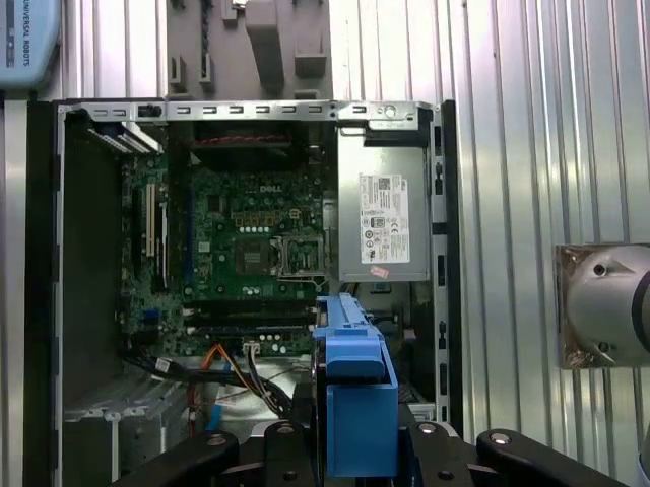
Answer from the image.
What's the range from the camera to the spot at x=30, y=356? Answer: Its depth is about 32.2cm.
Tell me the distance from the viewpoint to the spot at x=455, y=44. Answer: The depth is 52.9cm.
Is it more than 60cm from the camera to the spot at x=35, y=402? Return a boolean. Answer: false
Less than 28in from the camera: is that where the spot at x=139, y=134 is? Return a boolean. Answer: true
